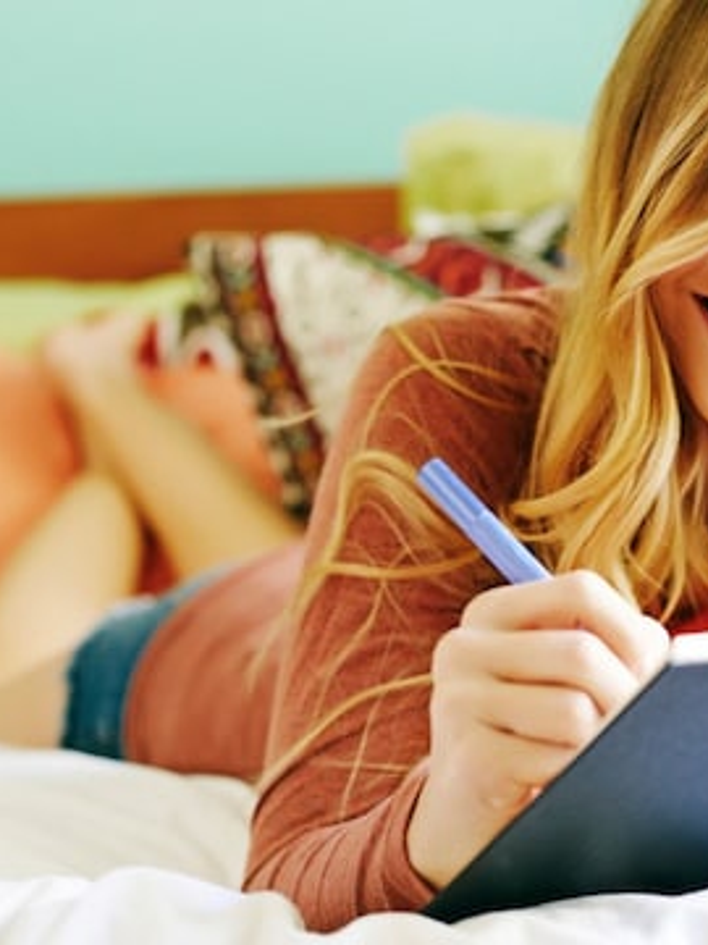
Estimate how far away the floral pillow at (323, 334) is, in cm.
145.0
